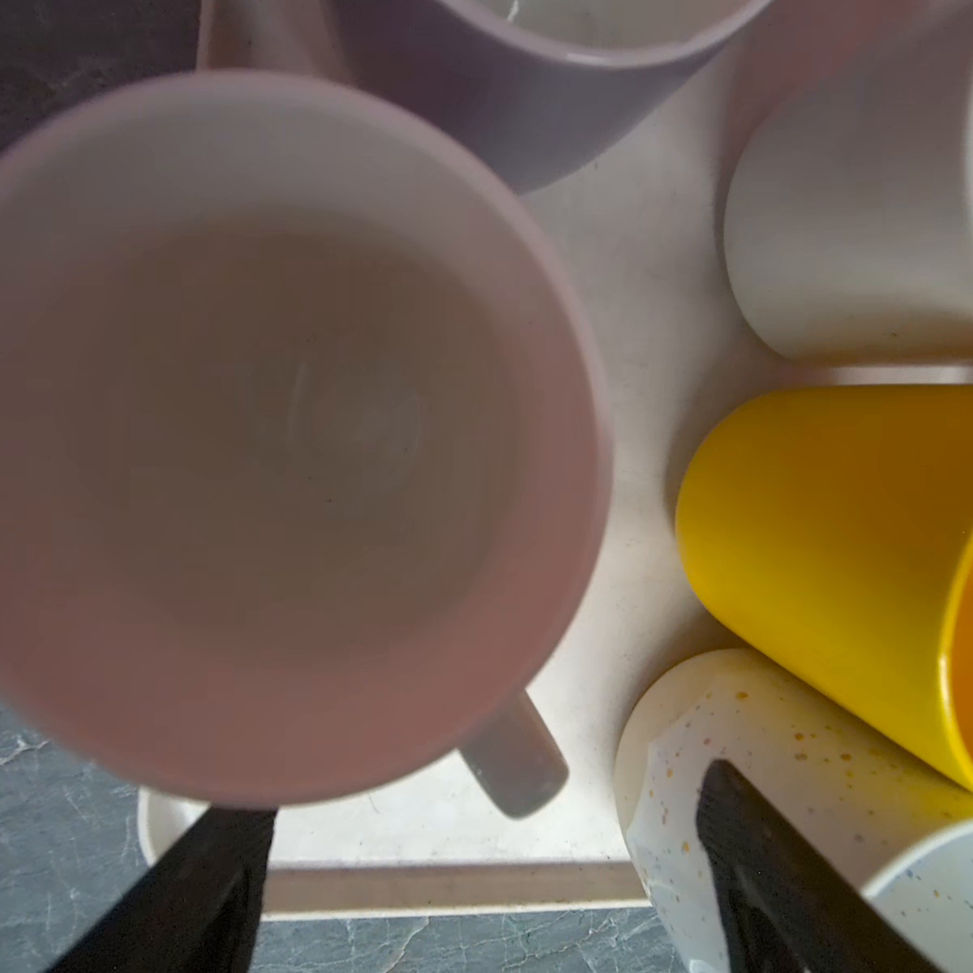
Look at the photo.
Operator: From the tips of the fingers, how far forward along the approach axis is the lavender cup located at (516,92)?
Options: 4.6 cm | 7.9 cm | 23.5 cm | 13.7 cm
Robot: 4.6 cm
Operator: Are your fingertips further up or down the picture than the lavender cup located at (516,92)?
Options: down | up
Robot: down
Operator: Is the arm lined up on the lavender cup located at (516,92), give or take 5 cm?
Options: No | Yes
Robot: No
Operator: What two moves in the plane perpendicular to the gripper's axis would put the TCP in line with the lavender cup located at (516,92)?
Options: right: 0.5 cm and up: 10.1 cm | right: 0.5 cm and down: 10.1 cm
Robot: right: 0.5 cm and up: 10.1 cm
